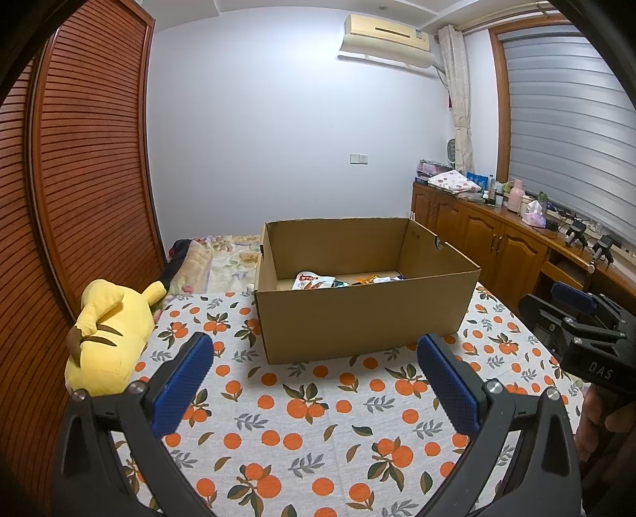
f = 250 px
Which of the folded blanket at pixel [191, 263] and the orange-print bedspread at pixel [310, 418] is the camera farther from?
folded blanket
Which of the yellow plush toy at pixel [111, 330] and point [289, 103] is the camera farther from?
point [289, 103]
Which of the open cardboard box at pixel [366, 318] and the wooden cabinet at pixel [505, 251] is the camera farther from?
wooden cabinet
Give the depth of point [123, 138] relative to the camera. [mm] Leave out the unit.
694
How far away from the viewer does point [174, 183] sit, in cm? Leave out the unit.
183.2
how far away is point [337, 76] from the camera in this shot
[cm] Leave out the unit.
165.9
